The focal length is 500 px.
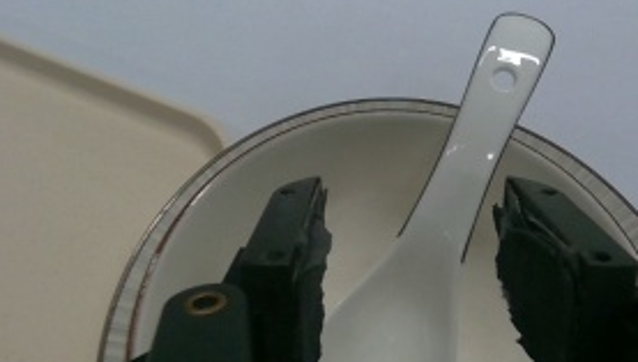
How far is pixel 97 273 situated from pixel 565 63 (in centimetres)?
23.7

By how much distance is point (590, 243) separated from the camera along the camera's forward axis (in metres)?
0.073

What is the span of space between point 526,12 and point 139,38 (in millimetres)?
207

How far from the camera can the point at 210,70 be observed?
250 mm

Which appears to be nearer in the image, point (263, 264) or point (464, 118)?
point (263, 264)

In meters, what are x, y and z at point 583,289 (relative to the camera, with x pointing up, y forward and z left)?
(-0.016, 0.069, -0.039)

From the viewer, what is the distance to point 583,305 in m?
0.069

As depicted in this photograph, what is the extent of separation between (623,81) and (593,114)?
1.22 inches

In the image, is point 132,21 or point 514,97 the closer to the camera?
point 514,97

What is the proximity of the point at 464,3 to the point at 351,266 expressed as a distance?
0.186 m

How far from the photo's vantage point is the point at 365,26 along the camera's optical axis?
0.266 meters

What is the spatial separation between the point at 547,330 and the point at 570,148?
0.168 metres

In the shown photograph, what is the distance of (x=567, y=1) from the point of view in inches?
10.88

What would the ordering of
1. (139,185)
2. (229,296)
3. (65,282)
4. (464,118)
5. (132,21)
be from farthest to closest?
(132,21) → (139,185) → (65,282) → (464,118) → (229,296)

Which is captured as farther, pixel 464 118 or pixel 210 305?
pixel 464 118

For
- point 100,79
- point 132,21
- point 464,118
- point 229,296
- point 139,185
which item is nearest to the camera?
point 229,296

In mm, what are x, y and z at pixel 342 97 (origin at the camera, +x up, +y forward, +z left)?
(39, 239, -12)

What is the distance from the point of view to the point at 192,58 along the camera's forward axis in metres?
0.254

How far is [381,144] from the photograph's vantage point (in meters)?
0.142

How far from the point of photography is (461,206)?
12.4cm

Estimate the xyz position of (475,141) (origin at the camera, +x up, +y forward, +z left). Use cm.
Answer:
(1.0, 12.4, -4.0)

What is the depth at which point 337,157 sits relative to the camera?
14.2 cm

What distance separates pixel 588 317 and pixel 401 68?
7.68 inches
